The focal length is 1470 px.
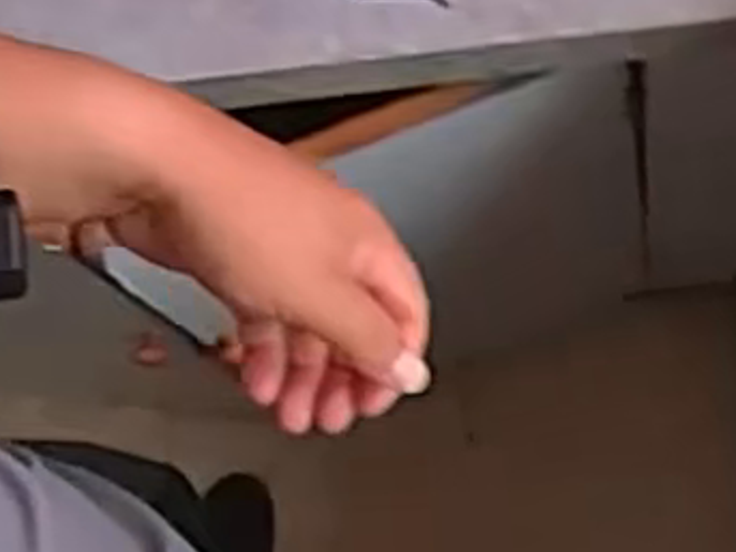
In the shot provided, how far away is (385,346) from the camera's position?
0.58 meters

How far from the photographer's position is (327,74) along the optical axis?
2.890 feet

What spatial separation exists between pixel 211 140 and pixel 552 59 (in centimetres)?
37.0

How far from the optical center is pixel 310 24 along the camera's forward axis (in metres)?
0.88

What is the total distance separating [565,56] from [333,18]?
139 millimetres

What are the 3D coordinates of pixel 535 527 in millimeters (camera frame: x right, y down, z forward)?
(170, 255, 1504)

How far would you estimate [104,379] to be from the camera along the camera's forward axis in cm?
153.7

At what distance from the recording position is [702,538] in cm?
145.0

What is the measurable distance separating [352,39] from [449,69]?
6.1 centimetres

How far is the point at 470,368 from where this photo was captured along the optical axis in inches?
58.40

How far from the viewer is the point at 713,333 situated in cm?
139.3

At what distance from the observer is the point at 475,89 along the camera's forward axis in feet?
3.02

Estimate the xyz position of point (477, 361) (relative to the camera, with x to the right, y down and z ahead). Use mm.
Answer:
(110, 86, 1480)

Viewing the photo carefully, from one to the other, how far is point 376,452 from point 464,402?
0.11m

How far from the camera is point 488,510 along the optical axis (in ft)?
4.97

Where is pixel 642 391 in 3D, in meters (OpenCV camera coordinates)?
(0.270, 0.115, 1.441)

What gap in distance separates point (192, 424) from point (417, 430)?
229 mm
